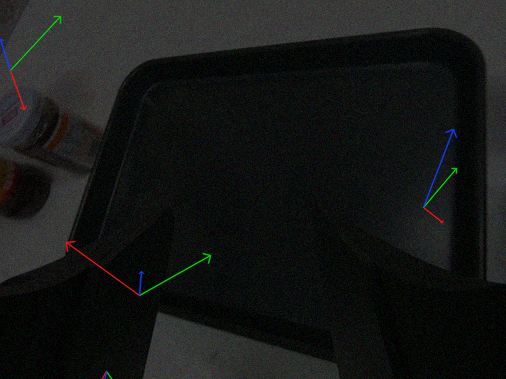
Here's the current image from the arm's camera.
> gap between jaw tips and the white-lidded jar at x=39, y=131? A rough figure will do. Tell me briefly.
Estimated at 272 millimeters.
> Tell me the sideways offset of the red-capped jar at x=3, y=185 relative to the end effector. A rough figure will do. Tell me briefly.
About 258 millimeters to the left.
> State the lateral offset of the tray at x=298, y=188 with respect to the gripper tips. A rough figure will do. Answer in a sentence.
I'd say 42 millimeters to the right.
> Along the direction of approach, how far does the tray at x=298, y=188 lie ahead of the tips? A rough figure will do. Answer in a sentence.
The tray at x=298, y=188 is 90 millimeters ahead.
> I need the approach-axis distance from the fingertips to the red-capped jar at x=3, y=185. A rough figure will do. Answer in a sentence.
I'd say 143 millimeters.
